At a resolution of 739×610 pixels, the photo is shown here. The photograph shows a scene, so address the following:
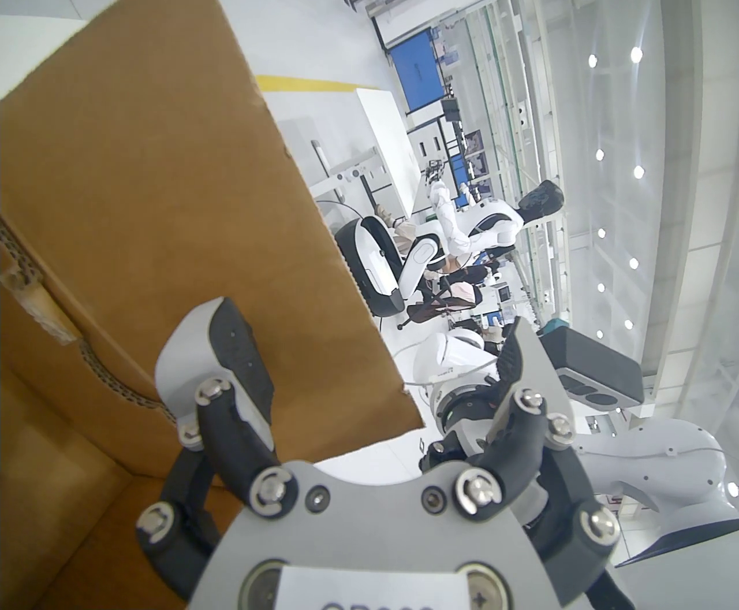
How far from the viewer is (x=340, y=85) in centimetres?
279.3

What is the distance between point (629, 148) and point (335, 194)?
17.449ft

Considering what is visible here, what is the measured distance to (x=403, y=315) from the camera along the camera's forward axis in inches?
112.67

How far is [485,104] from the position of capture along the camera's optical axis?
208.95 inches

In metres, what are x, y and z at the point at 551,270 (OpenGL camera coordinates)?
(3.637, 0.729, -5.680)

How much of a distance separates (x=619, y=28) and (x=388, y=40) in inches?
139.68

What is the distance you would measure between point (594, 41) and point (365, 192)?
5017 mm

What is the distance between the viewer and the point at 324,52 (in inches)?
102.66

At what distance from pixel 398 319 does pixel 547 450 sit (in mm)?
2759

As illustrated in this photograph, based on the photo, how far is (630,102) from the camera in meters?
3.873

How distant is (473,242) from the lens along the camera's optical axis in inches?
63.96

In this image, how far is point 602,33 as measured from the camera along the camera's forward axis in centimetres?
375.3

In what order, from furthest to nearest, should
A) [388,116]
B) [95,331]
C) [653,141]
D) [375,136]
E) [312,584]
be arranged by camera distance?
[653,141] → [388,116] → [375,136] → [95,331] → [312,584]

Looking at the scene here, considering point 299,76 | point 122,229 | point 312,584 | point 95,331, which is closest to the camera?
point 312,584

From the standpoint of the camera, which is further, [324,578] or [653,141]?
[653,141]

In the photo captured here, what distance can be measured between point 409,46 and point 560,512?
6.464m

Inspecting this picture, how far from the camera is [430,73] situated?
4721 mm

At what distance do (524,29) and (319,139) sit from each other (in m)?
5.198

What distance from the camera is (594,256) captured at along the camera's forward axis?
572.6cm

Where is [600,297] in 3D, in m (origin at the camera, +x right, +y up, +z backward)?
(4.929, 0.170, -5.894)

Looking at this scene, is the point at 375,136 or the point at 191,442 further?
the point at 375,136

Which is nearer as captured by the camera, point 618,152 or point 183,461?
point 183,461

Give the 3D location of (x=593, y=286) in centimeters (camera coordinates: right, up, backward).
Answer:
(477.7, 40.0, -592.9)
